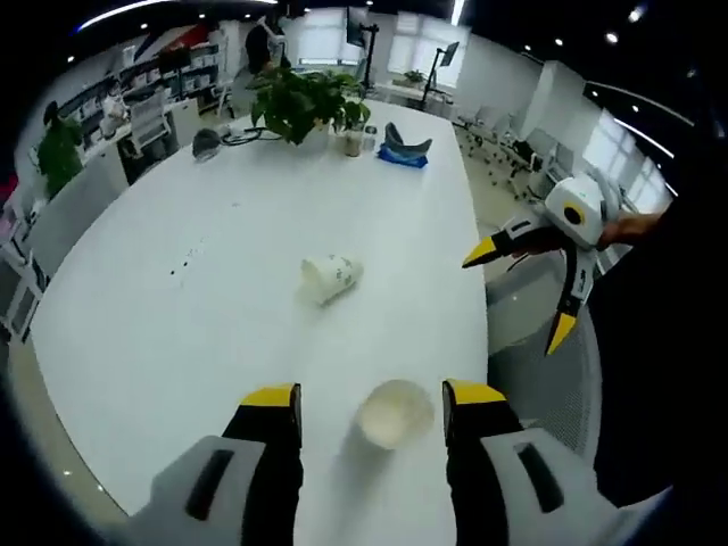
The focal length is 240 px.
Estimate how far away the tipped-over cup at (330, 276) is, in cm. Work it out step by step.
Real size ≈ 6.9 cm
Endpoints: (330, 256), (330, 302)
Size in pixels = 302 - 256 = 46 px
Depth = focal length * real size / size in pixels = 240 * 6.9 / 46 = 36.0 cm
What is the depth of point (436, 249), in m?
0.51
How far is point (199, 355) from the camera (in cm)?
28.3
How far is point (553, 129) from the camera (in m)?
2.93
